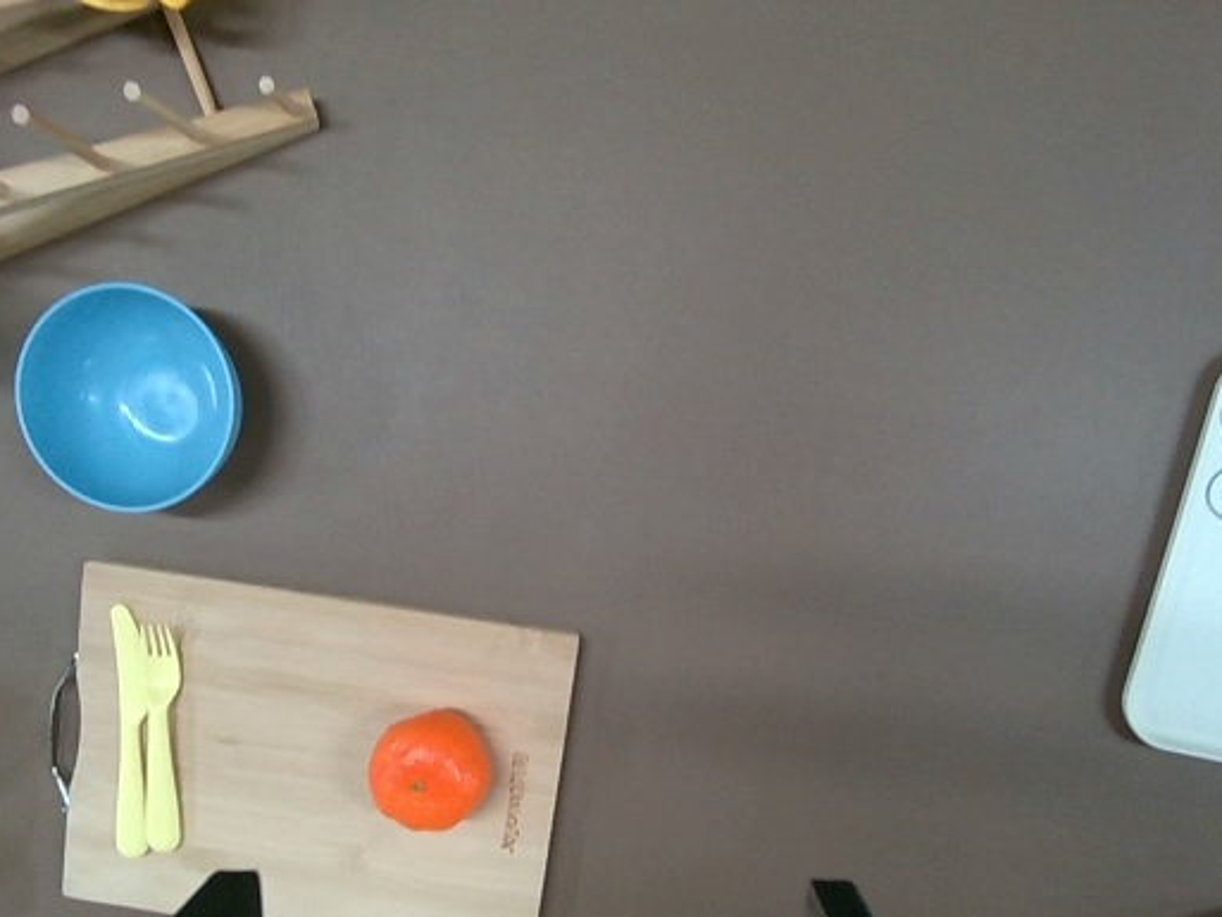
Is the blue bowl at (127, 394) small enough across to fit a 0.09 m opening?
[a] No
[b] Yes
a
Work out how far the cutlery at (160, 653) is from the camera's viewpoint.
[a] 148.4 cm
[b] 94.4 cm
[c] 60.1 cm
c
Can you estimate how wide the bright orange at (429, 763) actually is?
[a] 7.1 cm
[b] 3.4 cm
a
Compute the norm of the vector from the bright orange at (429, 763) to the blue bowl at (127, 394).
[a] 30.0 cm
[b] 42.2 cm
a
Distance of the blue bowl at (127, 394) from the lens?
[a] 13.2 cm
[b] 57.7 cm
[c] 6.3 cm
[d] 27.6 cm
b
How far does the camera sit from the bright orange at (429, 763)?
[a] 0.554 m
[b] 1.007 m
a
